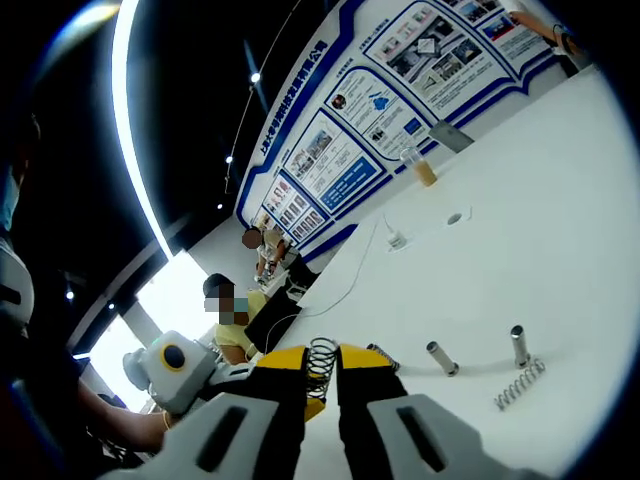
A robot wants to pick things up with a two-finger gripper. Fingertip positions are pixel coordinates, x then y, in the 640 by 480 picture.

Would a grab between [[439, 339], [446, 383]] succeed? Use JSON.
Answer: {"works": true}

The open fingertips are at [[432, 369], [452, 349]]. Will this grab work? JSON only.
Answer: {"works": true}

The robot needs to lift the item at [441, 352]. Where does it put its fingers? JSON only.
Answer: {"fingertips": [[430, 370], [455, 348]]}

